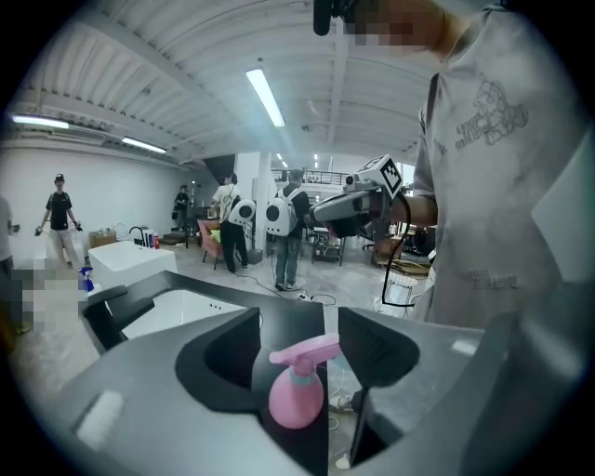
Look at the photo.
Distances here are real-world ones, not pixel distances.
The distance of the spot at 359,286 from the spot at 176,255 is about 386cm.
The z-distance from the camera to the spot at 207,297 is 45cm.
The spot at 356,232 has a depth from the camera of 29cm.
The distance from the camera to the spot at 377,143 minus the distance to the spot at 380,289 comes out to 51cm.
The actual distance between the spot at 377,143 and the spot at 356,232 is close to 361cm.
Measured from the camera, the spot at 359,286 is 218cm away.
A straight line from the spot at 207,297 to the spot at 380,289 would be 245cm long.
